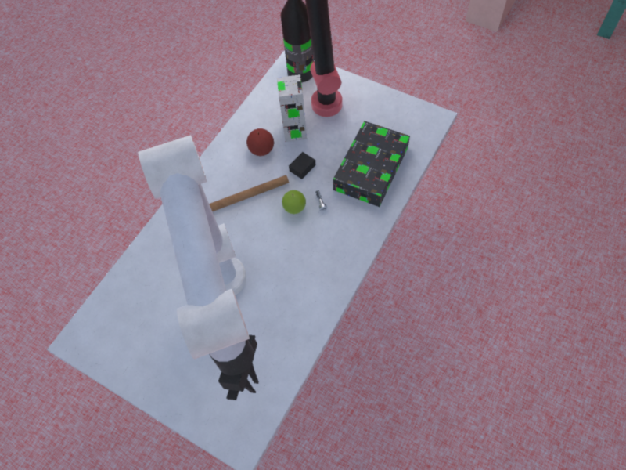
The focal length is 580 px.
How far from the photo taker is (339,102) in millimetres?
1753

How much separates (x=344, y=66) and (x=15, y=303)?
5.710ft

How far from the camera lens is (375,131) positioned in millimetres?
1666

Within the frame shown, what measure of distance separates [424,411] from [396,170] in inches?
33.20

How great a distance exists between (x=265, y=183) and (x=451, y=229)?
937 mm

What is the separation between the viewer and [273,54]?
108.95 inches

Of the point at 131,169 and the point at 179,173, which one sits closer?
the point at 179,173

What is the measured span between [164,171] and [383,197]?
80.9 cm

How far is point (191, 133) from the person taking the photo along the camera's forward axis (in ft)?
8.40

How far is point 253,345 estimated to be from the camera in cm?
103.5

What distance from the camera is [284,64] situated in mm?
1887

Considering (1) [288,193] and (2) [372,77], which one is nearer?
(1) [288,193]

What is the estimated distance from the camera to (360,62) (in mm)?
2716

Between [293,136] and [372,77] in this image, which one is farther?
[372,77]

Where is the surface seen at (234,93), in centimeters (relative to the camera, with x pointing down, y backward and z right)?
(-65.3, -266.0, -36.3)

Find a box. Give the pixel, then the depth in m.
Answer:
(302, 165), 1.656 m

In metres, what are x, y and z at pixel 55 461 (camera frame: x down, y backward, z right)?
(0.755, -1.919, -0.857)

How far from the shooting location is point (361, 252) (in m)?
1.54
